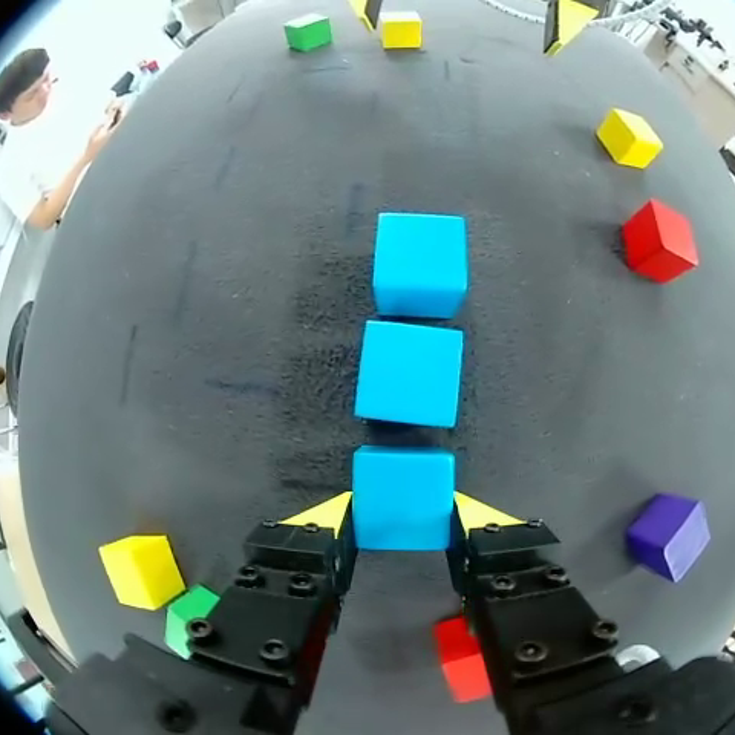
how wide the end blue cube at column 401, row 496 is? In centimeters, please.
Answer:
I'd put it at 2.9 centimeters.
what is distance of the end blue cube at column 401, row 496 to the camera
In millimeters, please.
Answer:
I'd estimate 88 millimeters.
